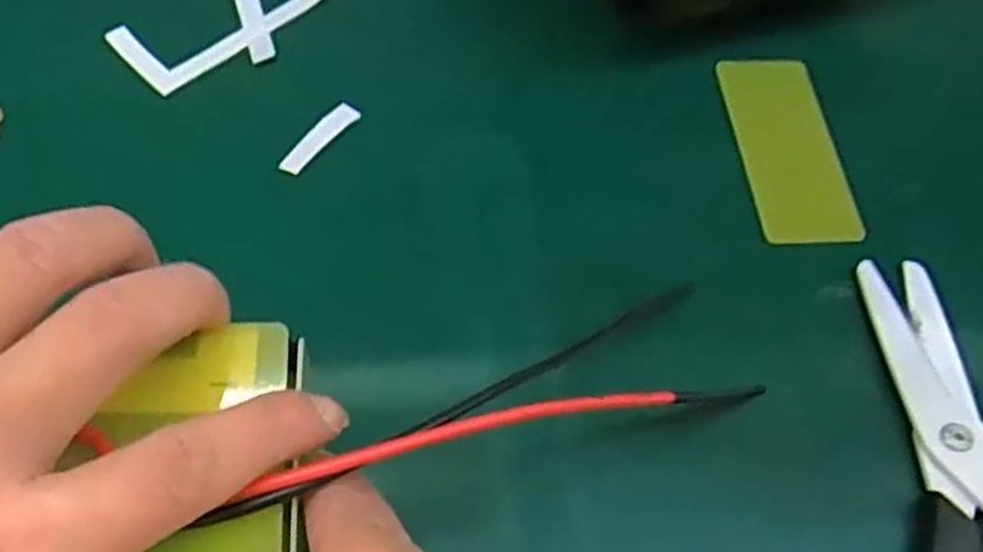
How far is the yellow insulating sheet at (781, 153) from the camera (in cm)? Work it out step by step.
Edges: (757, 60), (818, 243)
Actual span ~ 7.9 cm
Span in pixels = sqrt((818 - 757)**2 + (243 - 60)**2) = 193 px
Focal length ~ 840 px
Depth = focal length * actual span / span in pixels = 840 * 7.9 / 193 = 34.4 cm
